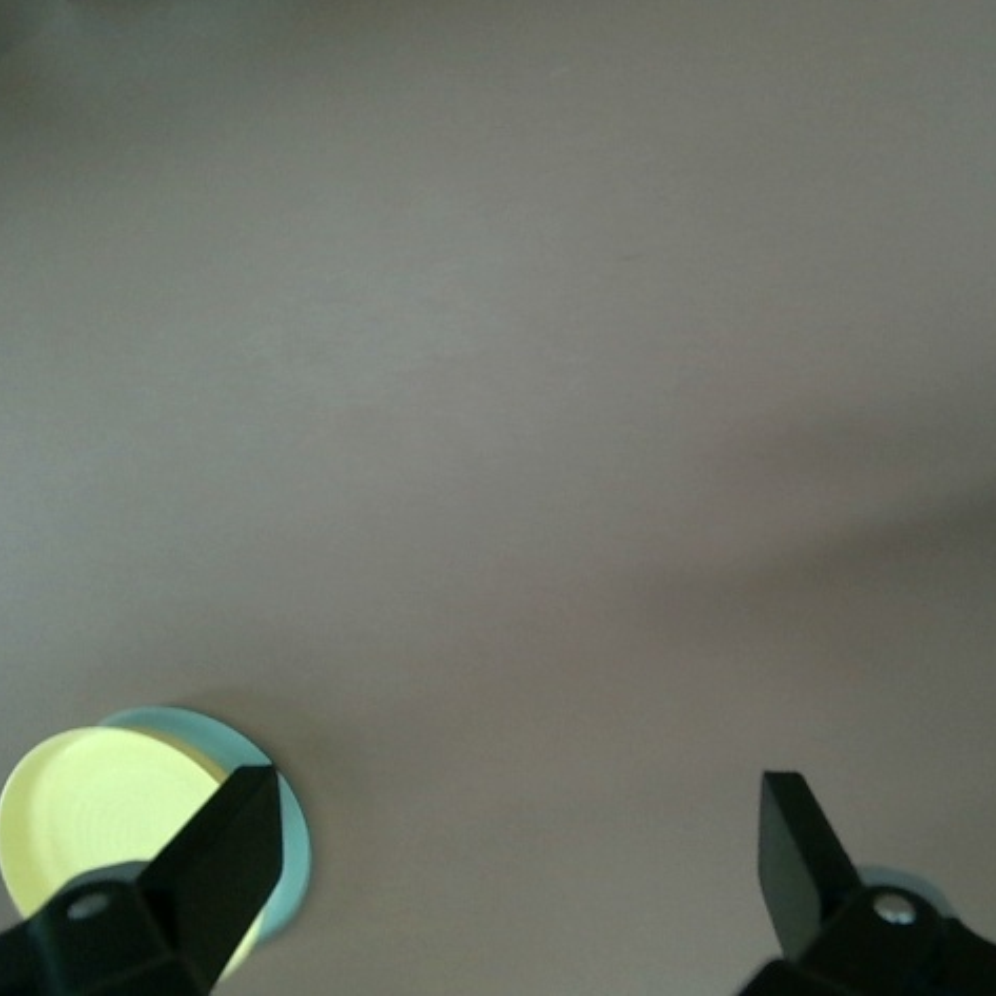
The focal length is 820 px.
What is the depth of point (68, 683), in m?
0.544
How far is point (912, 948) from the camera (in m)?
0.097
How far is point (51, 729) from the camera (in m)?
0.553
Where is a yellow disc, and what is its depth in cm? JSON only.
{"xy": [100, 797], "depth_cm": 53.4}
